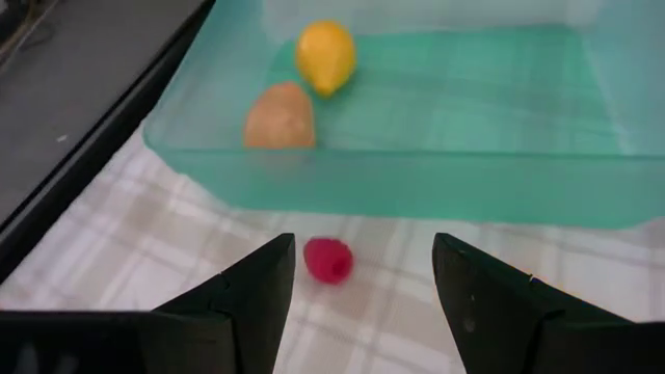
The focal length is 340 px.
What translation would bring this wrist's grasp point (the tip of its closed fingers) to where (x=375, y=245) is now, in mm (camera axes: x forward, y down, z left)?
(70, 10, -11)

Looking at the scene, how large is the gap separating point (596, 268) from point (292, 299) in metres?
0.147

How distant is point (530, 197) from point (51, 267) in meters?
0.271

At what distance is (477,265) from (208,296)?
6.0 centimetres

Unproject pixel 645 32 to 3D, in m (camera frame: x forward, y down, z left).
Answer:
(0.180, -0.085, -0.167)

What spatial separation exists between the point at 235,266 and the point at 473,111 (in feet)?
0.627

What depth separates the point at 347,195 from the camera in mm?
169

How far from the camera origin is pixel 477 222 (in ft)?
0.583

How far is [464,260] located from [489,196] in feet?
0.255

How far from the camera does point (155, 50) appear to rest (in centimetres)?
29.4

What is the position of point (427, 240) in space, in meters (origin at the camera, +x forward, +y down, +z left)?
(0.177, 0.026, -0.048)

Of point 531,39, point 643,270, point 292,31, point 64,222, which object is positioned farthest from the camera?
point 292,31

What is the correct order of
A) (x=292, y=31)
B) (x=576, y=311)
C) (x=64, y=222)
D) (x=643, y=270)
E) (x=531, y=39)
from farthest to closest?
(x=292, y=31) > (x=531, y=39) > (x=64, y=222) > (x=643, y=270) > (x=576, y=311)

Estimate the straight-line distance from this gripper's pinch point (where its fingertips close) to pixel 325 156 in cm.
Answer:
4.4

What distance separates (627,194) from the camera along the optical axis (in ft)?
0.432

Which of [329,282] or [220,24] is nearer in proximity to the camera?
[329,282]

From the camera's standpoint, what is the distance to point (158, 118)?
0.166 metres

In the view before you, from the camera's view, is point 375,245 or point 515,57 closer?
point 375,245

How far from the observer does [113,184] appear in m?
0.238

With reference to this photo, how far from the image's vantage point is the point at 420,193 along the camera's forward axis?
156 mm

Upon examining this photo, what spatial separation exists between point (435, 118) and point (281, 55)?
0.476ft

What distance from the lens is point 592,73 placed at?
0.220 m

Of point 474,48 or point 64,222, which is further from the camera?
point 474,48

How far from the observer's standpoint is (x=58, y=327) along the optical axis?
0.035 metres

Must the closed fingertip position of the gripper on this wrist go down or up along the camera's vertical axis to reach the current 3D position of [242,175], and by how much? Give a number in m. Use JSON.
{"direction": "up", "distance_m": 0.027}

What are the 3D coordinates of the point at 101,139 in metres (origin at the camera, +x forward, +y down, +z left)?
(0.251, -0.038, 0.177)

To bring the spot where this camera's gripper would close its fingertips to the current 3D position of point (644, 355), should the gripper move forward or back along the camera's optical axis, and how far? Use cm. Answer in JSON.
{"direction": "back", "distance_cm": 7.0}
